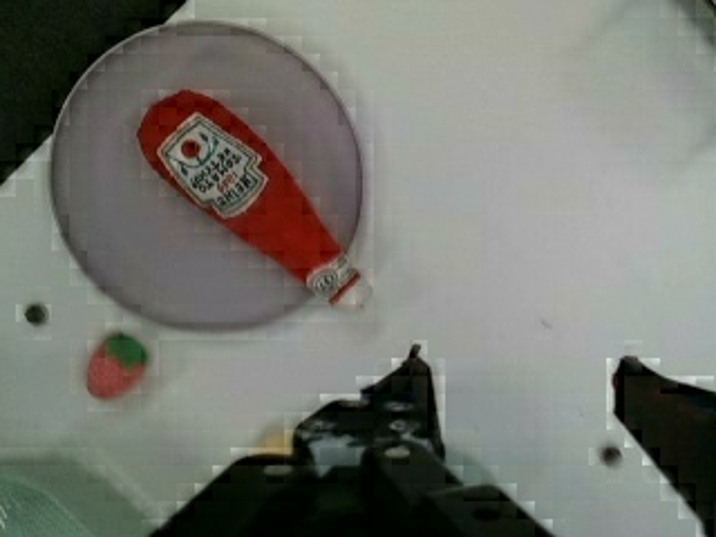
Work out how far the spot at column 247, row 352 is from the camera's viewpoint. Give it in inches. 22.1 inches or so.
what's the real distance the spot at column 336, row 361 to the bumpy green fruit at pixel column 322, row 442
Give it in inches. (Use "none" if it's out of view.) none
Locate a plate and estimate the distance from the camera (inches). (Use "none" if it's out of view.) column 119, row 224, 21.5 inches
